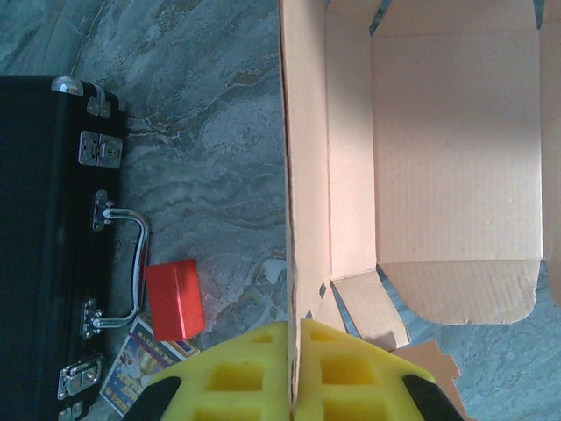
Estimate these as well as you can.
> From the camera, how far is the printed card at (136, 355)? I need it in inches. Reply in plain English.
The printed card at (136, 355) is at a depth of 11.4 in.
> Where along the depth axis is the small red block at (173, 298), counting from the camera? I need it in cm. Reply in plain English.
From where the picture was taken, the small red block at (173, 298) is about 26.4 cm away.
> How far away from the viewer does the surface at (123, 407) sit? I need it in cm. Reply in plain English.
Along the camera's viewing axis, the surface at (123, 407) is 29.6 cm out.
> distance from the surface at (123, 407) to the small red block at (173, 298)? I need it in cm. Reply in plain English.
The distance separating the surface at (123, 407) and the small red block at (173, 298) is roughly 12.2 cm.
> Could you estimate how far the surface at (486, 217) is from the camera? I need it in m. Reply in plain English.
From the lens, the surface at (486, 217) is about 0.205 m away.
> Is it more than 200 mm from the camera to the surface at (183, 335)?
Yep.
